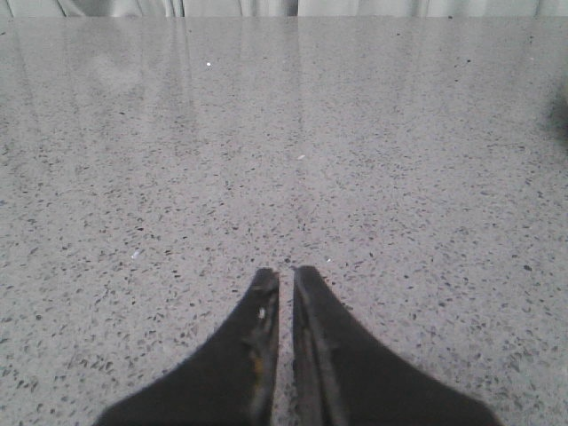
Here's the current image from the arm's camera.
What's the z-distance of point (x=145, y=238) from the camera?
about 21.0 centimeters

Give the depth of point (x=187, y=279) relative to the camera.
about 18.7 centimeters

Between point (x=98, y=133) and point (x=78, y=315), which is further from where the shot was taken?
point (x=98, y=133)

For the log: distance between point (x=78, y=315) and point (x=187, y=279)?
about 4.3 centimeters

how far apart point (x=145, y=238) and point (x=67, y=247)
about 3.5 centimeters

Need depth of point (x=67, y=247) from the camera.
about 20.4 centimeters

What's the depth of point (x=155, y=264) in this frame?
about 19.4 centimeters

